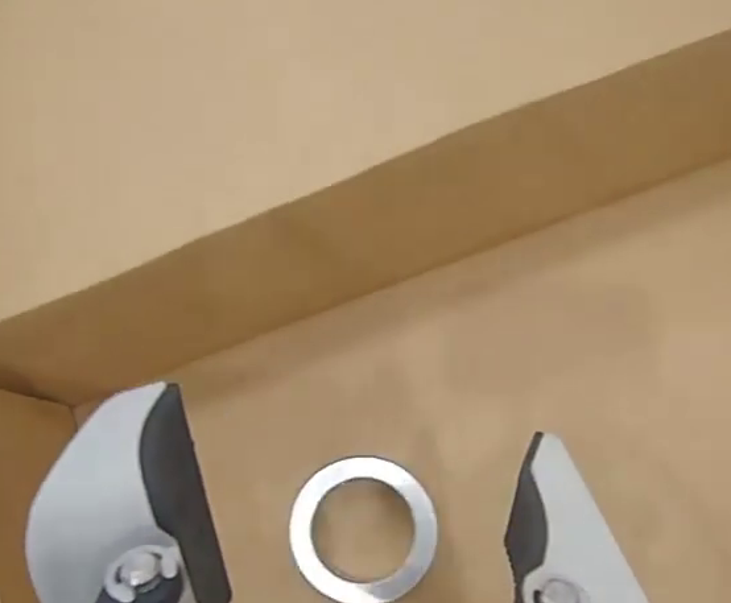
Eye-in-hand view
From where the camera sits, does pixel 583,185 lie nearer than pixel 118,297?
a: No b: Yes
a: No

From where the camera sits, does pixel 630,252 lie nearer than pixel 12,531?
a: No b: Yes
a: No

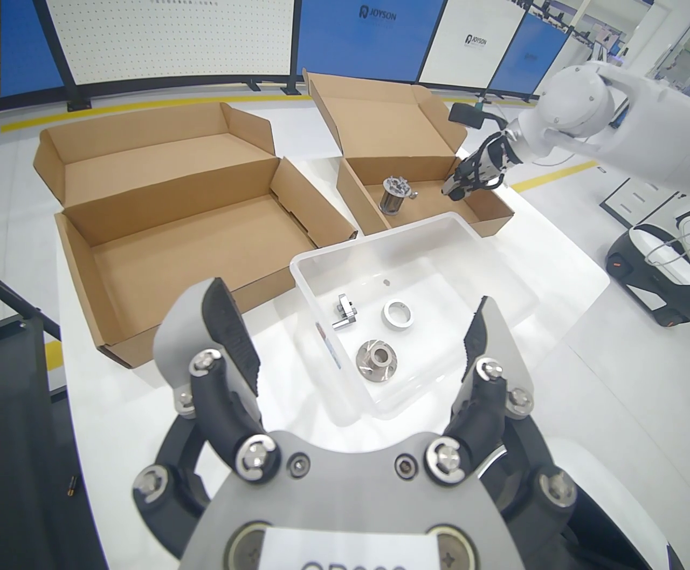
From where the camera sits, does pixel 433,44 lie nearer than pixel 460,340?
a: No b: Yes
a: No

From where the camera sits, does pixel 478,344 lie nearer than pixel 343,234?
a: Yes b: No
a: Yes

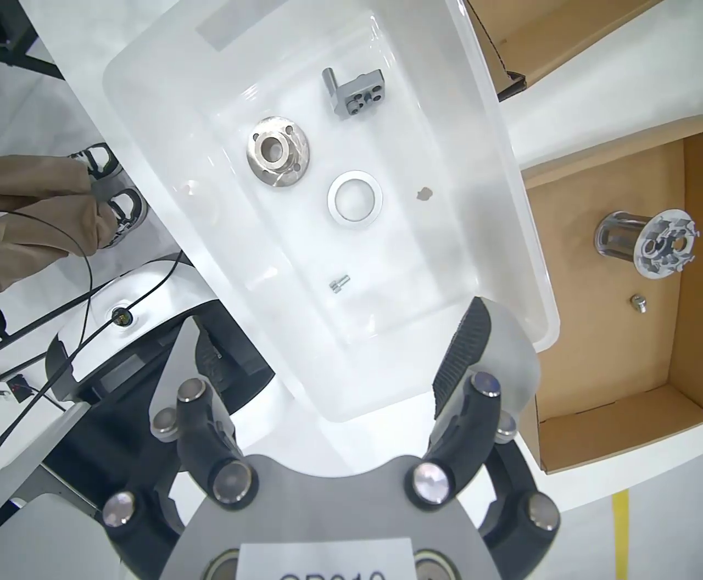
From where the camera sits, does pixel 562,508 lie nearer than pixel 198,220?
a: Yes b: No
b: No

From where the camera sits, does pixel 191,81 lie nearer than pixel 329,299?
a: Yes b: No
a: Yes

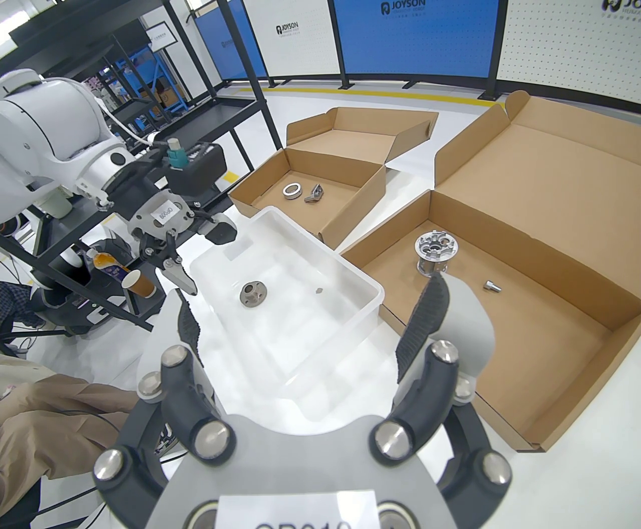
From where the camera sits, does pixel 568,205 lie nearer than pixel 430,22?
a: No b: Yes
b: Yes

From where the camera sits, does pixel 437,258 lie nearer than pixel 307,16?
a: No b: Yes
b: Yes

